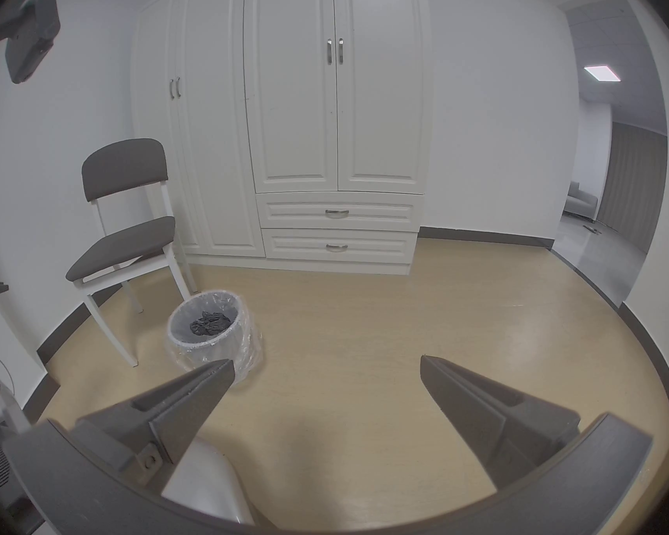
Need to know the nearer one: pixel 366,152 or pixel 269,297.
Pixel 366,152
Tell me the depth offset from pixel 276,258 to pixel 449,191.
About 7.8 in
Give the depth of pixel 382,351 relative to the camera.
About 27.0 in
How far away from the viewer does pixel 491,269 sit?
About 44.6 in
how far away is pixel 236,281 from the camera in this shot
About 40.9 in
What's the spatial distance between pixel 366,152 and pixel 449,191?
About 34.5 in
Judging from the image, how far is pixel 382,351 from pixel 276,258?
About 29.0 in
